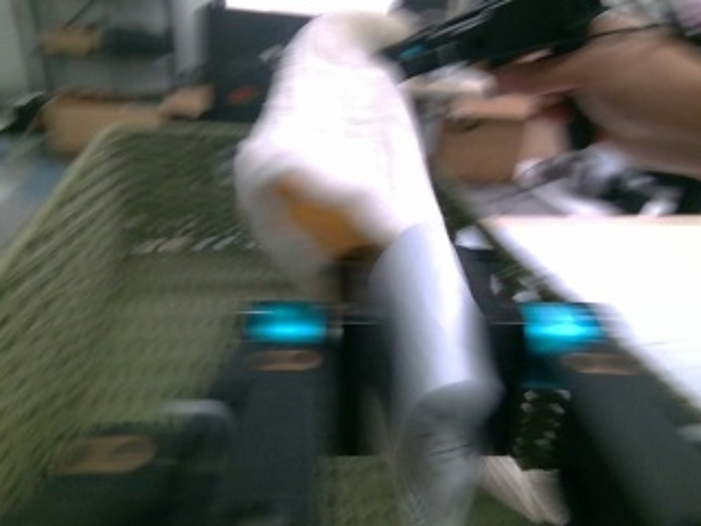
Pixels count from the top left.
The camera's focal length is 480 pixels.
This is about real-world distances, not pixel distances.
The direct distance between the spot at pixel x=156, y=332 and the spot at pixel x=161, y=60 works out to 286.6 cm.
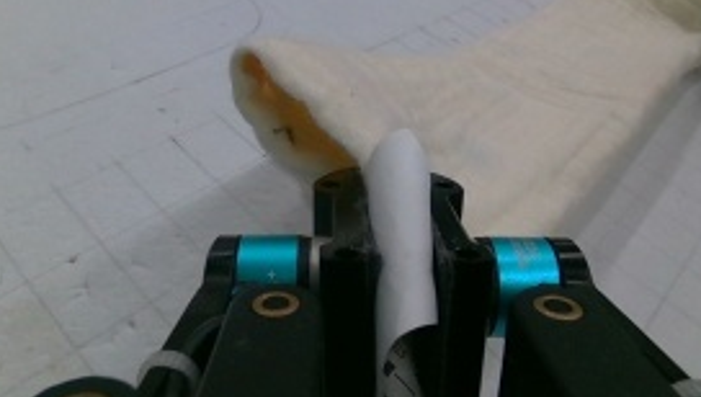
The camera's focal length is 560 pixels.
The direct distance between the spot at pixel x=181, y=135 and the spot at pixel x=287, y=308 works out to 12.8 cm.
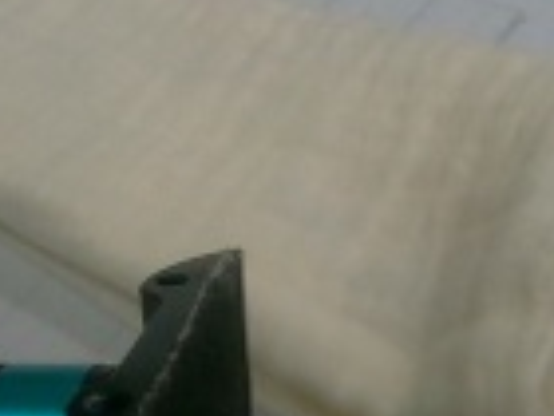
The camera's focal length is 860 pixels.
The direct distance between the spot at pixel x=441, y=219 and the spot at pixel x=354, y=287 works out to 1.4 cm.
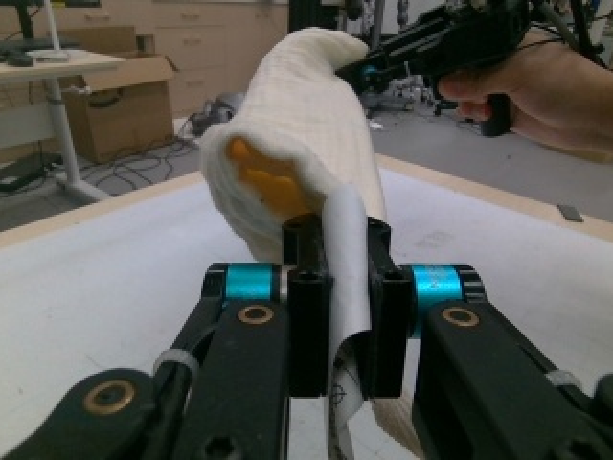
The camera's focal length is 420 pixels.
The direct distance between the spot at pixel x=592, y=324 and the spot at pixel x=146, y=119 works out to 252.6 cm.
